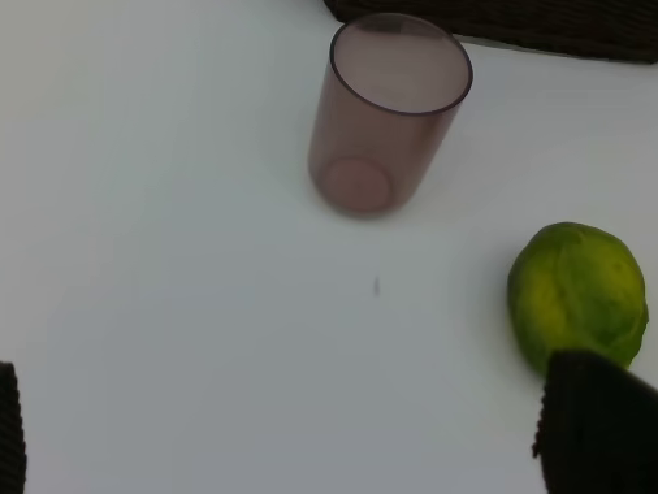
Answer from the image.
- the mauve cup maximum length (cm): 11
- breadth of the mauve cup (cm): 6
